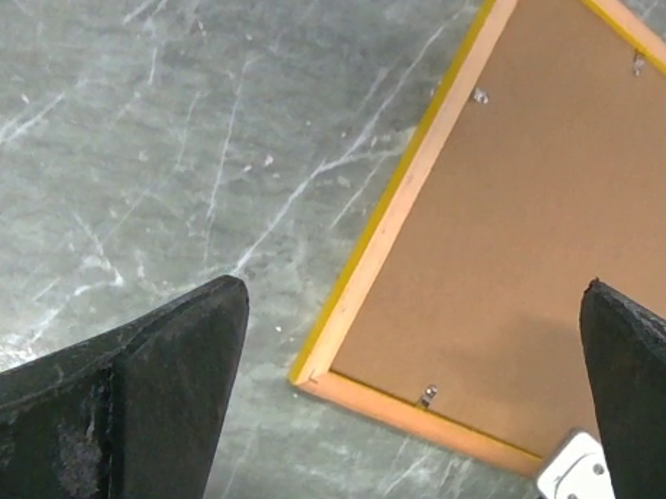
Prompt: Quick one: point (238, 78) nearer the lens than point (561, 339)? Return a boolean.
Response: true

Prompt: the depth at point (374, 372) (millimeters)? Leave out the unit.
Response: 411

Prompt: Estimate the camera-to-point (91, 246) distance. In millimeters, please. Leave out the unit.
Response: 361

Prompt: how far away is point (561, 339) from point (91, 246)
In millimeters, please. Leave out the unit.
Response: 319

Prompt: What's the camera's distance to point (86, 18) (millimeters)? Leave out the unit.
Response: 345

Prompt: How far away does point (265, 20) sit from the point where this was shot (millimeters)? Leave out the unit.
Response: 369

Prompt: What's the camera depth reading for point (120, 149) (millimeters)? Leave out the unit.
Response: 358

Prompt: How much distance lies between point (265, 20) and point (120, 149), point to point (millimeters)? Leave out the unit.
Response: 109

